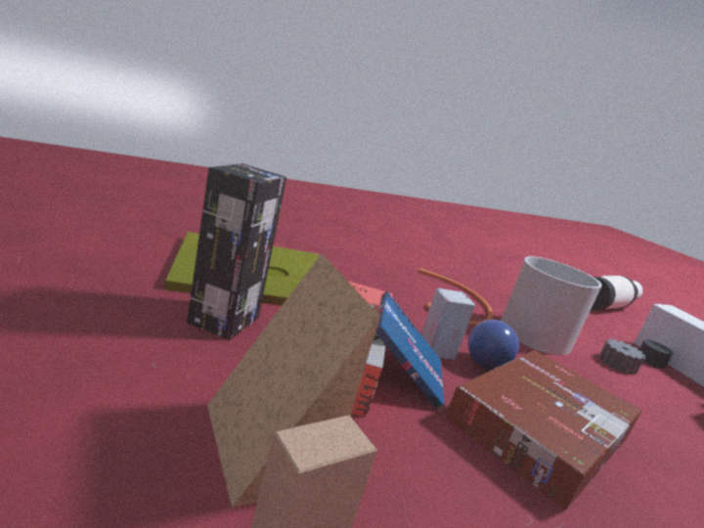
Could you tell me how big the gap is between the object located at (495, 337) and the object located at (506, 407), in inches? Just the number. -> 0.2
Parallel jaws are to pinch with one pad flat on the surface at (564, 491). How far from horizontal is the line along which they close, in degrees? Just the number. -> 0
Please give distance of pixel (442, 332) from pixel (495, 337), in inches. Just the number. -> 1.7
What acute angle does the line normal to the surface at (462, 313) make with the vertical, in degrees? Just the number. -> 90
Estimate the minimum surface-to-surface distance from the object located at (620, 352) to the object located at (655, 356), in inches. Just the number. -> 1.2
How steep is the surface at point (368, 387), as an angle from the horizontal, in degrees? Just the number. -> 90
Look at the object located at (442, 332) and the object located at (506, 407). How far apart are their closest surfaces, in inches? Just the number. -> 1.7
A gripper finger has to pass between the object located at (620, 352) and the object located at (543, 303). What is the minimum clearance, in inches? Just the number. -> 1.1
